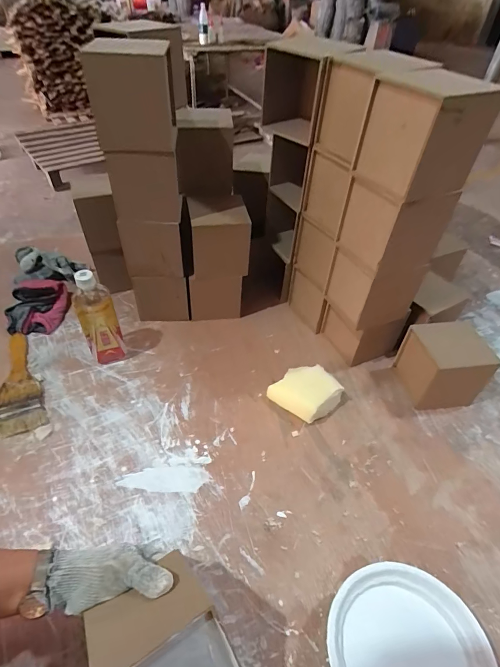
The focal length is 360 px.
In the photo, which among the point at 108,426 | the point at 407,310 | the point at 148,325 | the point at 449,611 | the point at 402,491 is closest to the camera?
the point at 449,611

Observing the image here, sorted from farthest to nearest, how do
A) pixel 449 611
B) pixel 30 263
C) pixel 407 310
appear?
pixel 30 263 > pixel 407 310 > pixel 449 611

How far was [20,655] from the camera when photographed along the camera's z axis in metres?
0.35

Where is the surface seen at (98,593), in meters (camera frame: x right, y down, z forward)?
(-0.155, 0.266, 0.329)

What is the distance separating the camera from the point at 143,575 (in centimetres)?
33.0

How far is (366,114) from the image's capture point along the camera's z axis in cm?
52.1

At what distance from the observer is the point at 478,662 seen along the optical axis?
34.8cm

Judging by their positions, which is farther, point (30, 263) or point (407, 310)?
point (30, 263)

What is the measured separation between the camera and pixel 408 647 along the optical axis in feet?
1.20

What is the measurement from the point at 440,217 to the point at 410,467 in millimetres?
378

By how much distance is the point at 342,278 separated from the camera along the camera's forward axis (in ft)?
2.20

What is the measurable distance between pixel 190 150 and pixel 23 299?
0.47 metres

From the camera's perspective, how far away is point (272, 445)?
0.58m

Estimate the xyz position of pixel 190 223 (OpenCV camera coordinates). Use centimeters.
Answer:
(-10.6, -18.7, 66.4)

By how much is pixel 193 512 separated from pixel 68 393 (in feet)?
1.08

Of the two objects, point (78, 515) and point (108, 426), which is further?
point (108, 426)

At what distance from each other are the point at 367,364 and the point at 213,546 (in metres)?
0.46

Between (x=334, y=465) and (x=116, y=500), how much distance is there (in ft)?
1.12

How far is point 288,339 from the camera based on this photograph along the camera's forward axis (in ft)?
2.56

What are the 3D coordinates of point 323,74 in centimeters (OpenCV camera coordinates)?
(10.2, -35.8, 57.2)

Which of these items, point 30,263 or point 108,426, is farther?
point 30,263

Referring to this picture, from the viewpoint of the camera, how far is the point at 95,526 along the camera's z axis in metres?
0.47

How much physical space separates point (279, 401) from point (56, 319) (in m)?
0.51
